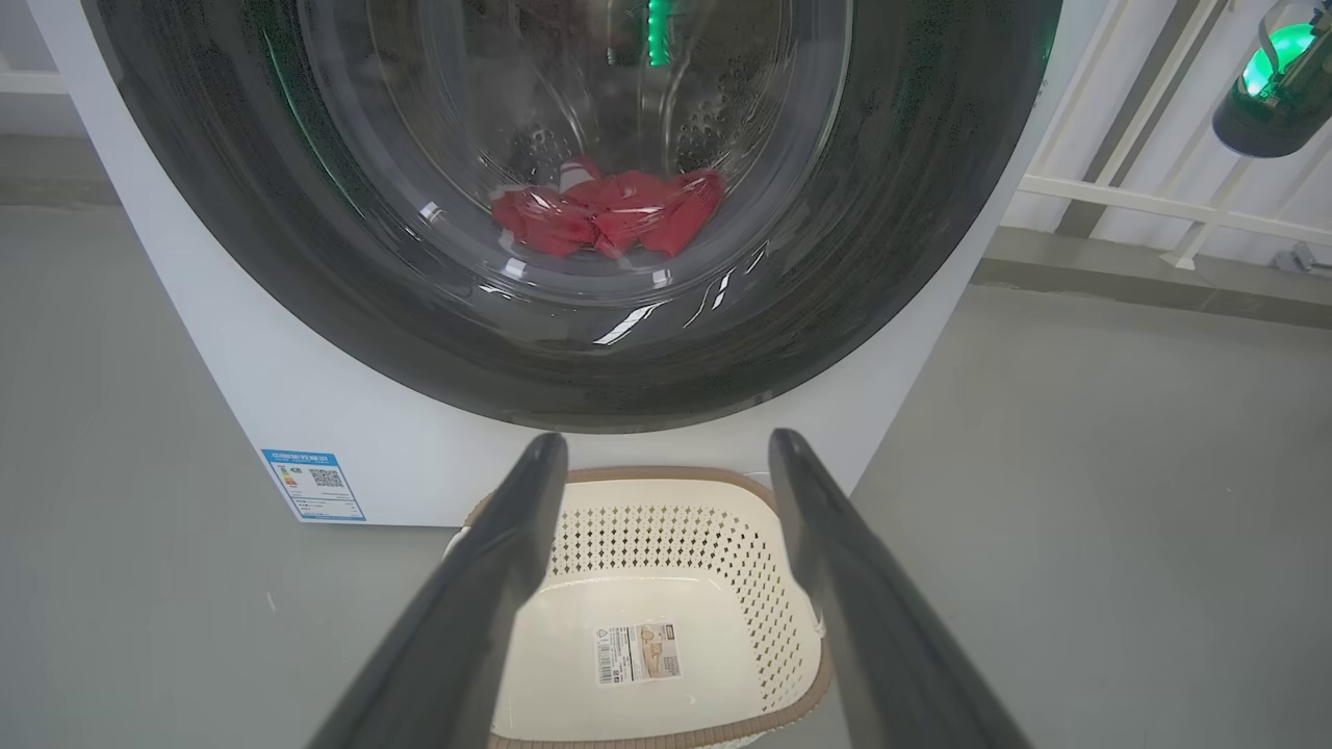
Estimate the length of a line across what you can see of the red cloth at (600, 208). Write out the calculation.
True size ≈ 16.8 cm
Opposite edges: (491, 206), (713, 211)
Size in pixels = √((713 − 491)² + (211 − 206)²) = 222 px
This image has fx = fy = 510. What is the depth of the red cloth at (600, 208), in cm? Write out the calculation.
Depth = focal length × true size / size in pixels = 510 × 16.8 / 222 = 38.6 cm
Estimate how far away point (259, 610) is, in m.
0.46
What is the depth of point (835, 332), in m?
0.33
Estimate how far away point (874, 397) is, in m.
0.42
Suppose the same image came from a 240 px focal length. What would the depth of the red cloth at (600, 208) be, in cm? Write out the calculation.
Depth = focal length × true size / size in pixels = 240 × 16.8 / 222 = 18.2 cm
